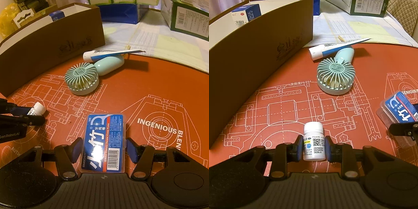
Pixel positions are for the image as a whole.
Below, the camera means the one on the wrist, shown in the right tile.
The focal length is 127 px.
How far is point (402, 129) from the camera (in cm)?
13.6
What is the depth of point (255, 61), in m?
0.178
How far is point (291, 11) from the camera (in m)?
0.174
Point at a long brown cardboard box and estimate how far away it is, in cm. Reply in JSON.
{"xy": [238, 67], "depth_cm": 15.2}
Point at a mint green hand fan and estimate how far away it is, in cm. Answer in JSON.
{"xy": [335, 74], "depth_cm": 18.9}
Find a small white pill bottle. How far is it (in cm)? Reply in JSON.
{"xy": [314, 144], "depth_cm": 13.8}
